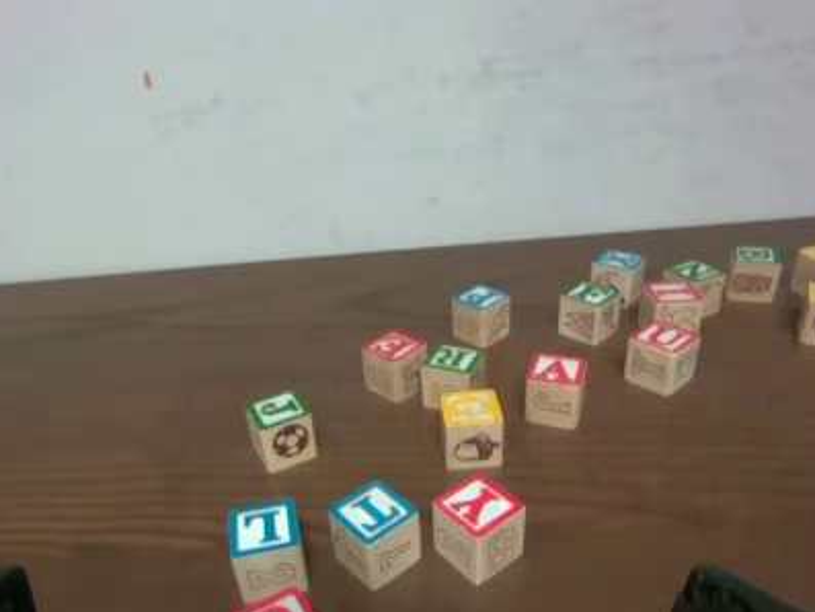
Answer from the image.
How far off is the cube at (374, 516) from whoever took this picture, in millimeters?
Around 292 millimeters.
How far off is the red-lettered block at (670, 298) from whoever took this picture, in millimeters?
Around 424 millimeters.
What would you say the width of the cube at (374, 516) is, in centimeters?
Around 4.3 centimeters.
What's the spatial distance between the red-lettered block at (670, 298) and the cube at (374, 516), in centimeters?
Around 25.9 centimeters.
